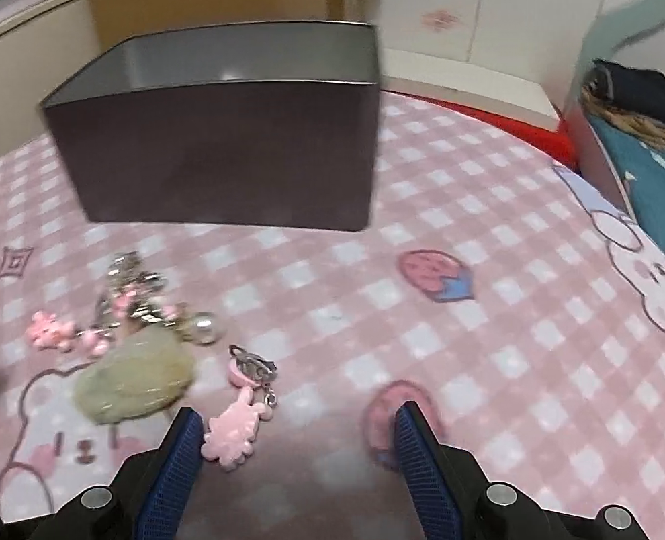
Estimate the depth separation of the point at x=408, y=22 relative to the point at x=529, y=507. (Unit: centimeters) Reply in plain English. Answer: 116.5 cm more distance.
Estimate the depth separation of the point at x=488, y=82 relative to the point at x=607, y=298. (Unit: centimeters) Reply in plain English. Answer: 99.1 cm more distance.
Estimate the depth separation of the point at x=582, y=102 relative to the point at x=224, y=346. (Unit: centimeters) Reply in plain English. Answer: 96.1 cm more distance.
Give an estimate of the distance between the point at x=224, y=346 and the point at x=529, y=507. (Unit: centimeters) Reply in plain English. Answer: I'd say 10.9 cm.
